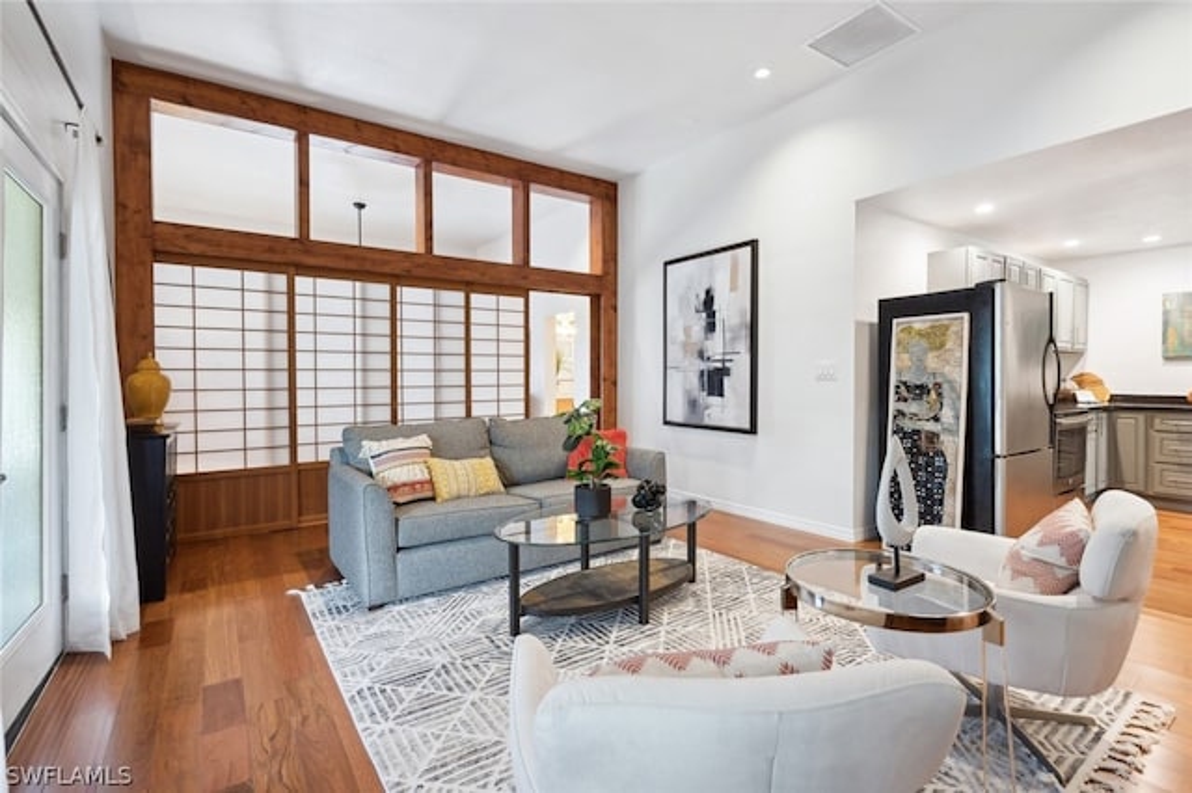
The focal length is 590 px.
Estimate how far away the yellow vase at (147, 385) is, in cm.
332.8
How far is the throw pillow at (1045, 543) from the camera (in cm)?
183.8
